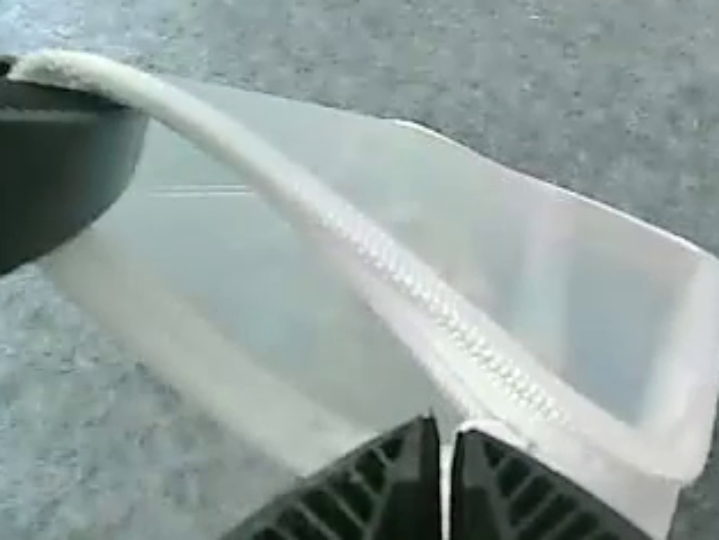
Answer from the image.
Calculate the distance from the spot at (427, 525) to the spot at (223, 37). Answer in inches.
roughly 14.5 in
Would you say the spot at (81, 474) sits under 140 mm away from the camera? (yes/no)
no
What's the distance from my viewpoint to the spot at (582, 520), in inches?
roughly 4.3 in
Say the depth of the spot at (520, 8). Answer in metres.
roughly 0.445 m
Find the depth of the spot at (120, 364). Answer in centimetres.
roughly 34.7 cm
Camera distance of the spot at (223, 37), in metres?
roughly 0.460 m
